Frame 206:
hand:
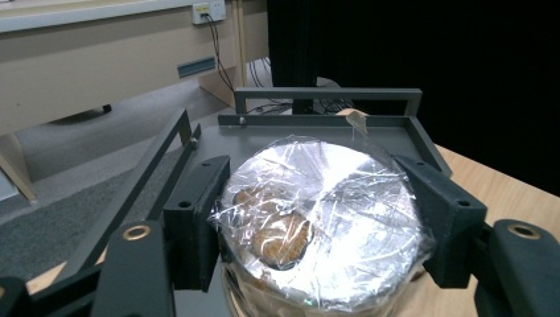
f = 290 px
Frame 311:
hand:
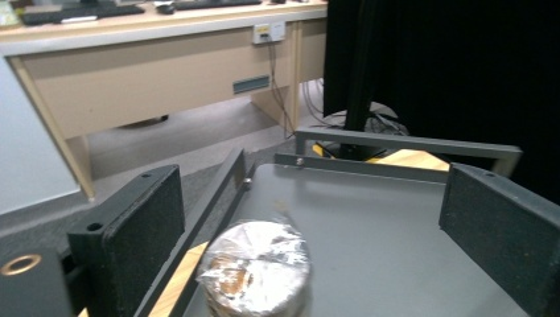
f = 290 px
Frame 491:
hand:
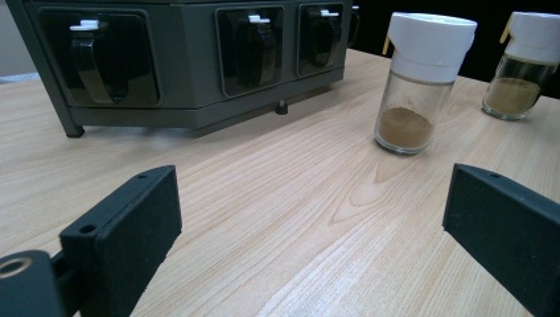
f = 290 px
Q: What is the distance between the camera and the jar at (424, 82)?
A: 23.9 cm
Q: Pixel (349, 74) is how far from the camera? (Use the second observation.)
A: 156.7 cm
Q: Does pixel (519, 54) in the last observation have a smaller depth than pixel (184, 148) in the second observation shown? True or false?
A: true
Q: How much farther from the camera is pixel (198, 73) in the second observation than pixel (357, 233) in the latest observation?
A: 124.7 cm
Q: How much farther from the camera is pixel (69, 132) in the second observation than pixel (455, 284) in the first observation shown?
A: 114.7 cm
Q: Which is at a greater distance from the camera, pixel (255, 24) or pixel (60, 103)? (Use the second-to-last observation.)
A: pixel (255, 24)
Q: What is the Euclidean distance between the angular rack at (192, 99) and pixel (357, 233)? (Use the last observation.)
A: 18.5 cm
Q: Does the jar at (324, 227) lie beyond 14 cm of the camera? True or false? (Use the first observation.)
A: false
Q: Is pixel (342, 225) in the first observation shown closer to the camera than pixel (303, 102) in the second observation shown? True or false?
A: true
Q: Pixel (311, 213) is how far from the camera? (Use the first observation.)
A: 7.5 cm
